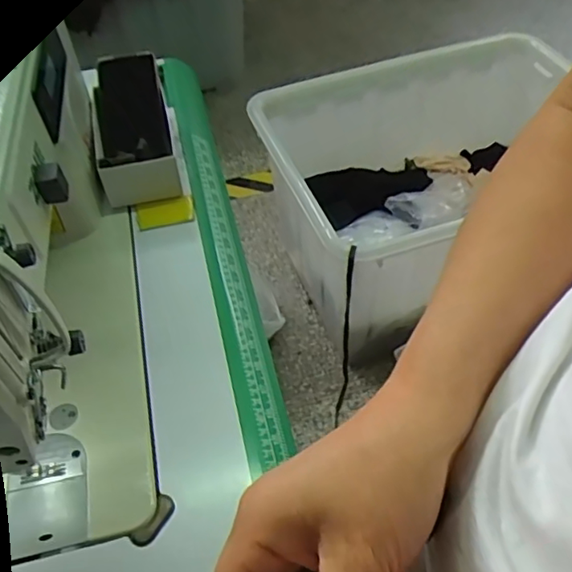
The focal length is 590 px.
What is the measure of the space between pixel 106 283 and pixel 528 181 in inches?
18.35

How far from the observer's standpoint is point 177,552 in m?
0.45

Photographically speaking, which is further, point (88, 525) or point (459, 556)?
point (88, 525)

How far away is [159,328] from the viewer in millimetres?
622

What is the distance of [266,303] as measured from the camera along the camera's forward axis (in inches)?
58.25

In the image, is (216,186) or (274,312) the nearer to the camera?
(216,186)

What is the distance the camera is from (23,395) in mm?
365

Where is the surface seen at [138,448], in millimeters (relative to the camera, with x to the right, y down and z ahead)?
(-131, 144, 521)

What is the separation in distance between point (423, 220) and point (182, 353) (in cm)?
96.6

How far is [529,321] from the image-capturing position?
0.27 meters

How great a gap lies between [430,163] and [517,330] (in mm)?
1611

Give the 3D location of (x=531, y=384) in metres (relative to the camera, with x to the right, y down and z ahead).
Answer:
(0.102, 0.041, 0.243)

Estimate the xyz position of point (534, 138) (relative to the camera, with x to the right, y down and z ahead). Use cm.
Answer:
(13.2, -7.8, 31.2)

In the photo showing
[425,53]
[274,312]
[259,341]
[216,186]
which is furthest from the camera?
[425,53]

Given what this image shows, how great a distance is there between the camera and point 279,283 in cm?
171.4

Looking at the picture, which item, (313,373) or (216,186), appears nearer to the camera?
(216,186)

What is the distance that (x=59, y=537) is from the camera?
45.8cm

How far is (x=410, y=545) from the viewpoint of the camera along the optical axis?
21.9cm

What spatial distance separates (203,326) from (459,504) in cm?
42.7

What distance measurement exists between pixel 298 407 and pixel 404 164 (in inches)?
32.57

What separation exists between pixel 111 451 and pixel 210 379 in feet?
0.45

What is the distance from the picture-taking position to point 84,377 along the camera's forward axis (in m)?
0.55

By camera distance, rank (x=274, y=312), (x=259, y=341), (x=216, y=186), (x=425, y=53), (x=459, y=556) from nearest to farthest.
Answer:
1. (x=459, y=556)
2. (x=259, y=341)
3. (x=216, y=186)
4. (x=274, y=312)
5. (x=425, y=53)
